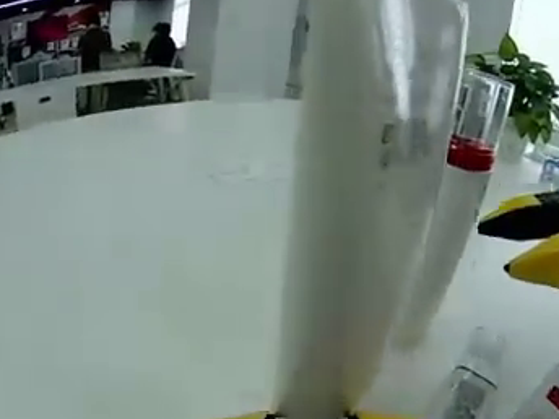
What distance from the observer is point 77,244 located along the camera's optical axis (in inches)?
10.46

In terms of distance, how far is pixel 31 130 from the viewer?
0.651 meters

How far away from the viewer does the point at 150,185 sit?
0.385m

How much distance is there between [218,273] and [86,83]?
2.198m

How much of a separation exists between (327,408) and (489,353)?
154 mm

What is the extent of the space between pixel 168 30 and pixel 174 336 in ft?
15.062

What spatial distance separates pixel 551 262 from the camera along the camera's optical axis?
12.9 cm

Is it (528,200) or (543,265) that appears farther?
(528,200)

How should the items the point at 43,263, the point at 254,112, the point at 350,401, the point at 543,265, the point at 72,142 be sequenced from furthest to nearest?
the point at 254,112 > the point at 72,142 > the point at 43,263 > the point at 543,265 > the point at 350,401

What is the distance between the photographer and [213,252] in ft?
0.894

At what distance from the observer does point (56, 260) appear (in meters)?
0.241

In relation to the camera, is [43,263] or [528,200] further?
[43,263]

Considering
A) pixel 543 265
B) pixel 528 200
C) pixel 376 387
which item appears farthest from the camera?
pixel 528 200

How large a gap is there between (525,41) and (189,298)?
2.522 m

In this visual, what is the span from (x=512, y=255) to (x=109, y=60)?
3433mm

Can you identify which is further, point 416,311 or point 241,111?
point 241,111

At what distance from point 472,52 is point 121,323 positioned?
8.582 ft

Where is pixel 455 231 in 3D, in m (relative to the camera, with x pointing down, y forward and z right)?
(0.009, 0.162, 0.091)

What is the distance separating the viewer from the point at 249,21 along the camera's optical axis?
239.8cm

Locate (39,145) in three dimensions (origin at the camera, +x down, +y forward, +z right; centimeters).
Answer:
(-14.0, 53.9, -46.2)

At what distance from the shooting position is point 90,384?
0.487ft

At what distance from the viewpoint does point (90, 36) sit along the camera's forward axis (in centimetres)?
307.3

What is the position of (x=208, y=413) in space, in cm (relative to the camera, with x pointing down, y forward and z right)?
(9.9, 14.6, -3.7)
